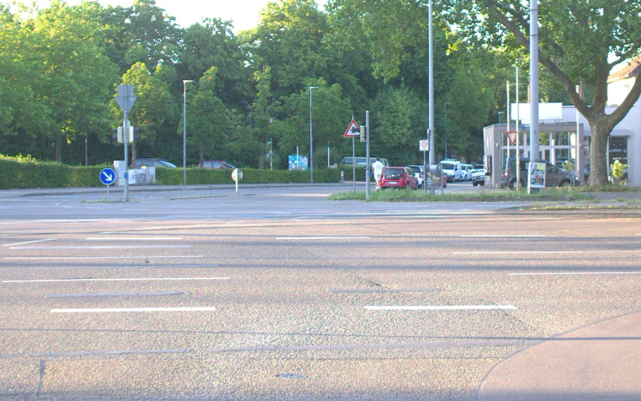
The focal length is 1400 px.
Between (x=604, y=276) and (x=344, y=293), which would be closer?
(x=344, y=293)

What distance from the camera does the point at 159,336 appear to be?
11710mm

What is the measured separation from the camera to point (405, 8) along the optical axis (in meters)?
53.8

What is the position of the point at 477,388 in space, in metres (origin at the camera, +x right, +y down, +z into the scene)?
(1.05, 1.25, 9.40)

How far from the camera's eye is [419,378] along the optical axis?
9756mm

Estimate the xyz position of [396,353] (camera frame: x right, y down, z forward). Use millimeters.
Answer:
(601, 1199, 11126)

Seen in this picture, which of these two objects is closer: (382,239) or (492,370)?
(492,370)

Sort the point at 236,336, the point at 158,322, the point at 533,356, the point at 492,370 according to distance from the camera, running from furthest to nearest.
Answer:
the point at 158,322 > the point at 236,336 > the point at 533,356 > the point at 492,370

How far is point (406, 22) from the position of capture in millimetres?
57810

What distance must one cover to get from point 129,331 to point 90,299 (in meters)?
2.46

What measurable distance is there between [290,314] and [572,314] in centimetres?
272

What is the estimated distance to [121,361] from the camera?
1035 centimetres

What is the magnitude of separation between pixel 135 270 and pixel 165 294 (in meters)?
2.59

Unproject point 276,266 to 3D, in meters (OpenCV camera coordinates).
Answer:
(-0.57, 0.84, 18.03)

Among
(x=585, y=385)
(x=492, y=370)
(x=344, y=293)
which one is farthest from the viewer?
(x=344, y=293)

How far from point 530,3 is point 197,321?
4883 cm

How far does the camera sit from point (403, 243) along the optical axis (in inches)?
849

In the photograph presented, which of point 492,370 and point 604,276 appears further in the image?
point 604,276

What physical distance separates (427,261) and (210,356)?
27.7 feet

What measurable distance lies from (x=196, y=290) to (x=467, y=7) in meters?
40.3

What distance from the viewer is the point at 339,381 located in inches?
380

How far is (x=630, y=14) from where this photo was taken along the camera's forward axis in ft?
173

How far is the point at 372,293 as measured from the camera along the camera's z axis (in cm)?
1514
